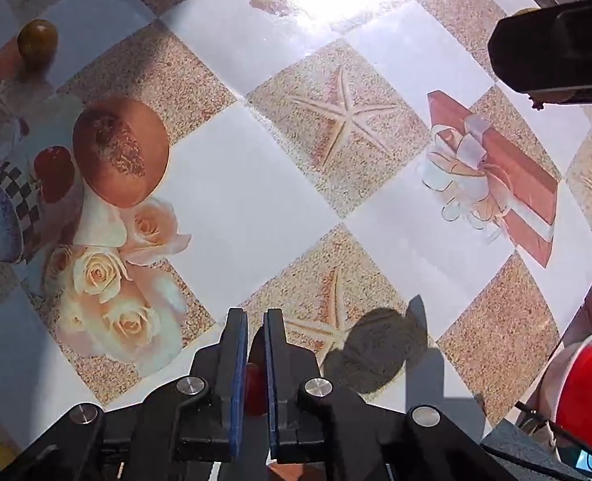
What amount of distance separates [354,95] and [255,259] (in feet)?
0.276

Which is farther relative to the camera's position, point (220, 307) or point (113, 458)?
point (220, 307)

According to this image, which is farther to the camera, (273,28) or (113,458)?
(273,28)

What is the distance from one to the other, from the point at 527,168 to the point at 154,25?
0.205 meters

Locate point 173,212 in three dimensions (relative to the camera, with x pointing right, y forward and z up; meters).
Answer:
(-0.047, 0.128, 0.011)

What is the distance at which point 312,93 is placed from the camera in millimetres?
140

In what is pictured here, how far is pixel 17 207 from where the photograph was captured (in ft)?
0.384

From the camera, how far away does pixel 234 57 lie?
137 millimetres

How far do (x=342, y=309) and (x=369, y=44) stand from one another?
124mm

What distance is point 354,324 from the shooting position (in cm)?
13.3

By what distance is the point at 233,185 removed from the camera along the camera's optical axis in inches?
5.19

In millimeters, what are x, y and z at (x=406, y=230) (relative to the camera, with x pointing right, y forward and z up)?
(46, 140, 4)

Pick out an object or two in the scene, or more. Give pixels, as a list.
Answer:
- red fruit (253, 388)

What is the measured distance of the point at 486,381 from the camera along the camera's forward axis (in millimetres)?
135

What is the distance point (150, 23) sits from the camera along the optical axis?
0.134 m

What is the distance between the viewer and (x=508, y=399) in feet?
0.447

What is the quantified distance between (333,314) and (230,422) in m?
0.070

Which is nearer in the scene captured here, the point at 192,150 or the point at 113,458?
the point at 113,458
